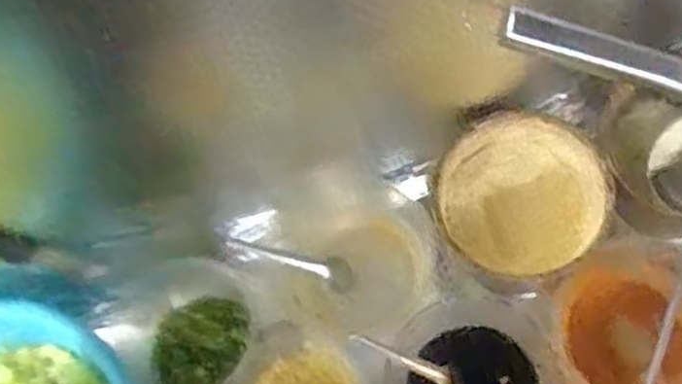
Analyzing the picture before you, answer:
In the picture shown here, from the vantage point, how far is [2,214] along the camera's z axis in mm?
706

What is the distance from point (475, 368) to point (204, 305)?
295 millimetres

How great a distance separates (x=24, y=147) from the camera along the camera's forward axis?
66.1cm

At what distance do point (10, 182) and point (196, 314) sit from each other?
24.4 centimetres

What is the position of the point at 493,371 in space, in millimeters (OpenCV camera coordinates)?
(153, 181, 761)

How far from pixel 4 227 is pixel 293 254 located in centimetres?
25.6

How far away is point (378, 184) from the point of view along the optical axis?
2.707 feet

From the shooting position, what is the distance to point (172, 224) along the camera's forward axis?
0.78m

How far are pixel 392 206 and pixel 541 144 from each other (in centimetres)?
17.1

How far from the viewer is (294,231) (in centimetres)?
82.6

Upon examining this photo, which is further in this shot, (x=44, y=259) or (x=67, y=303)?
(x=67, y=303)

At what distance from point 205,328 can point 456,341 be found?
10.45 inches

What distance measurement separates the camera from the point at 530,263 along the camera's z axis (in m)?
0.78

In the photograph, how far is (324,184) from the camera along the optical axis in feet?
2.66

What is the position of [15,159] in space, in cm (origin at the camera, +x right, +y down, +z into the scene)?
(-25.3, -2.3, 66.7)

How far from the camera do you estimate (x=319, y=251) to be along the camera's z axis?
2.736 feet

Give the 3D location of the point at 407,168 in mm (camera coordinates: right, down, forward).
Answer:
(73, -25, 840)

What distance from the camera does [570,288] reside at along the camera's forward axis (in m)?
0.77

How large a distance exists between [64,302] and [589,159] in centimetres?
56.3
